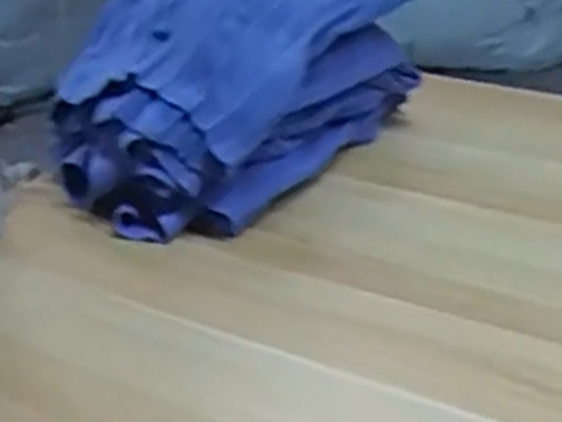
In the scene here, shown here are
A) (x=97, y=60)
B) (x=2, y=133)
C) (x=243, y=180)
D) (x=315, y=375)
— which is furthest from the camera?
(x=2, y=133)

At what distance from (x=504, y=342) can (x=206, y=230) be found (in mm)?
244

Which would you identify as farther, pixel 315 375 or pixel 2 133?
pixel 2 133

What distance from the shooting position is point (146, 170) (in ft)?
2.344

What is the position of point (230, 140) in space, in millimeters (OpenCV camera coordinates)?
(-37, -51, 683)

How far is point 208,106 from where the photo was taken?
72.9 cm

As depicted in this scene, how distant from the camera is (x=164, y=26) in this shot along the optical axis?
31.29 inches

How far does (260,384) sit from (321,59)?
0.324m

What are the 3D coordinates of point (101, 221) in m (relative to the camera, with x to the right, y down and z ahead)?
(-0.140, 0.008, 0.733)

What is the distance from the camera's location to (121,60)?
0.782 meters

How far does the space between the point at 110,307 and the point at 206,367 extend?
9.4 cm

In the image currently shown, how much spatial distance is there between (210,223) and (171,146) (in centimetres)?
6.5

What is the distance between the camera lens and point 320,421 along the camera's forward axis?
1.586 ft

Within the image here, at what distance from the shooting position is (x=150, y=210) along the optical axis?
71.9cm

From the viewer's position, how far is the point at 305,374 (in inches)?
19.38

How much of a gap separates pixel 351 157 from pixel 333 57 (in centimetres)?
8.8

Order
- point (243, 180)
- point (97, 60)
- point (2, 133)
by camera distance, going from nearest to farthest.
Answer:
point (243, 180) < point (97, 60) < point (2, 133)

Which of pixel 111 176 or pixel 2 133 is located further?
pixel 2 133

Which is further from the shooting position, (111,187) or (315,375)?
(111,187)

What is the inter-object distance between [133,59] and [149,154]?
11.3 cm

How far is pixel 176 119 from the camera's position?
2.319 feet

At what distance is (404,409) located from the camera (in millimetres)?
477

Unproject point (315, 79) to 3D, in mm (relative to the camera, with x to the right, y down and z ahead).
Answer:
(28, -104, 743)
